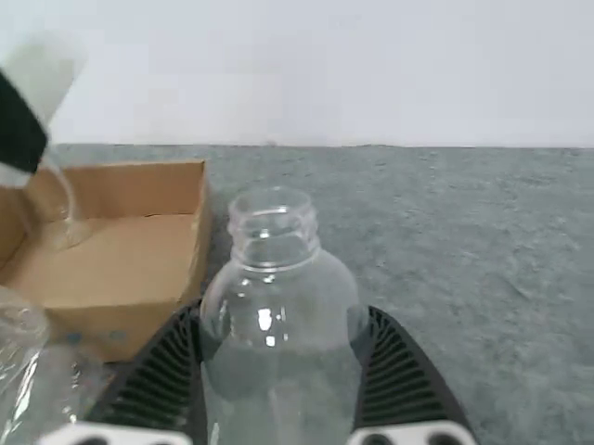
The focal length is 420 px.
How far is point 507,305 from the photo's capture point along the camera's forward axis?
12.06 inches

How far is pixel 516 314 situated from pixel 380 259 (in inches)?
4.11

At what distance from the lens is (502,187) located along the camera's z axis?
0.419 m

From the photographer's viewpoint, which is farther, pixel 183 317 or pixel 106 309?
pixel 106 309

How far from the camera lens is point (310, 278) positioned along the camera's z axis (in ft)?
0.346

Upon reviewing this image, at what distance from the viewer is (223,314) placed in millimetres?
105

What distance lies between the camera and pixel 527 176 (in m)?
0.433

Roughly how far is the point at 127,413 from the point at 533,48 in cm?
47.8

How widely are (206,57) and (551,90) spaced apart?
0.375 metres

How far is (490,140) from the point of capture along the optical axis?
486mm

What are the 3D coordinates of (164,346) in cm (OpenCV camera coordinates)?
(-3.4, 3.0, 10.1)

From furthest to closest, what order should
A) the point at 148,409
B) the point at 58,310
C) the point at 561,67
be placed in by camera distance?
the point at 561,67, the point at 58,310, the point at 148,409

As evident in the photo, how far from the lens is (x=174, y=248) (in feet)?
1.228

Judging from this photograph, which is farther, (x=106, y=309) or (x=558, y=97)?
(x=558, y=97)

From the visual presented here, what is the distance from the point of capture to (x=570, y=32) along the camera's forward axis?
1.340ft

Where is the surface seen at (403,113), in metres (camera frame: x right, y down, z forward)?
(0.111, -0.125, 0.475)

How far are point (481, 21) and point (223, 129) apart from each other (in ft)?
1.001
